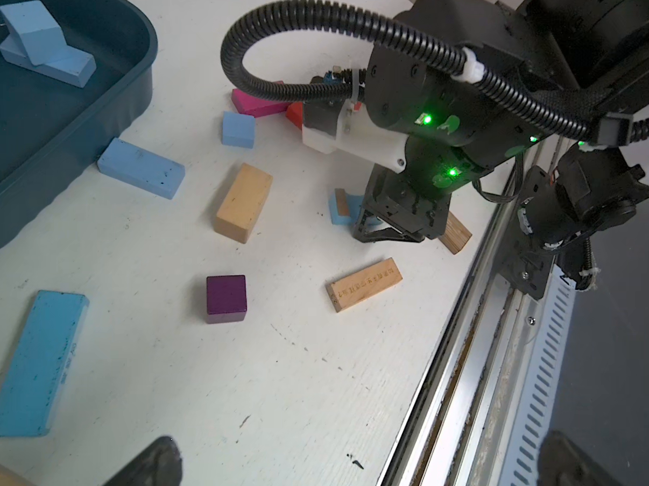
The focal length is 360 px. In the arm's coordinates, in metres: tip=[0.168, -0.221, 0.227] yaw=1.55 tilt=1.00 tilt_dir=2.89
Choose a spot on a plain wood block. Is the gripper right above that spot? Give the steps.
Plain wood block: pixel (237, 216)
Going straight down, the gripper lands at: (267, 451)
Gap right in the picture ≈ -0.050 m
Gap up in the picture ≈ 0.168 m
Picture right, in the arm's axes = (cos(yaw), sin(yaw)) = (cos(1.55), sin(1.55)) = (0.021, 1.000)
Picture up, in the arm's axes = (-sin(yaw), cos(yaw)) = (-1.000, 0.021)
Move = gap right * picture right + gap up * picture up = -0.050 * (0.021, 1.000) + 0.168 * (-1.000, 0.021) = (-0.169, -0.046) m
New position = tip + move = (0.168, -0.221) + (-0.169, -0.046) = (-0.001, -0.267) m
Distance to move = sqrt((-0.169)^2 + (-0.046)^2) = 0.175 m
Lined up (within 0.02 m)? 0.175 >= 0.02, so no
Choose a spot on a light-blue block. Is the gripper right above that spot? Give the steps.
Light-blue block: pixel (25, 405)
Going straight down, the gripper lands at: (267, 451)
Gap right in the picture ≈ -0.155 m
Gap up in the picture ≈ 0.024 m
Picture right, in the arm's axes = (cos(yaw), sin(yaw)) = (cos(1.55), sin(1.55)) = (0.021, 1.000)
Picture up, in the arm's axes = (-sin(yaw), cos(yaw)) = (-1.000, 0.021)
Move = gap right * picture right + gap up * picture up = -0.155 * (0.021, 1.000) + 0.024 * (-1.000, 0.021) = (-0.027, -0.154) m
New position = tip + move = (0.168, -0.221) + (-0.027, -0.154) = (0.141, -0.375) m
Distance to move = sqrt((-0.027)^2 + (-0.154)^2) = 0.156 m
Lined up (within 0.02 m)? 0.156 >= 0.02, so no
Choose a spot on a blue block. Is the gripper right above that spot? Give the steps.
Blue block: pixel (126, 163)
Going straight down, the gripper lands at: (267, 451)
Gap right in the picture ≈ -0.146 m
Gap up in the picture ≈ 0.205 m
Picture right, in the arm's axes = (cos(yaw), sin(yaw)) = (cos(1.55), sin(1.55)) = (0.021, 1.000)
Picture up, in the arm's axes = (-sin(yaw), cos(yaw)) = (-1.000, 0.021)
Move = gap right * picture right + gap up * picture up = -0.146 * (0.021, 1.000) + 0.205 * (-1.000, 0.021) = (-0.208, -0.142) m
New position = tip + move = (0.168, -0.221) + (-0.208, -0.142) = (-0.040, -0.363) m
Distance to move = sqrt((-0.208)^2 + (-0.142)^2) = 0.252 m
Lined up (within 0.02 m)? 0.252 >= 0.02, so no
